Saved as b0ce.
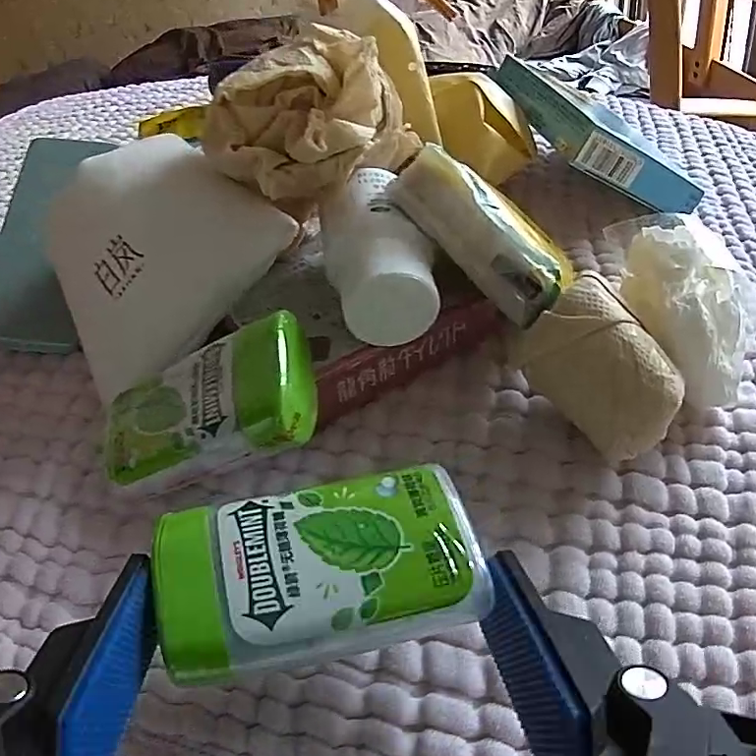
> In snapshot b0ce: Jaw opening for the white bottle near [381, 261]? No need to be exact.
31 millimeters.
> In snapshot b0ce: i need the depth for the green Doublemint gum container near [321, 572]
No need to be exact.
114 millimeters.
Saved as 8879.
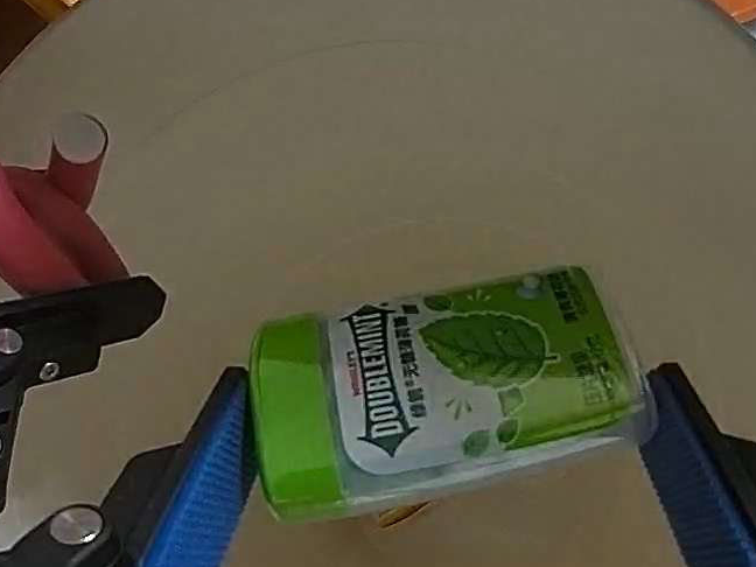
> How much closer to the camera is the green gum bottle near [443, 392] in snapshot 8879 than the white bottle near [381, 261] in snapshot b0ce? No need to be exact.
46 millimeters.
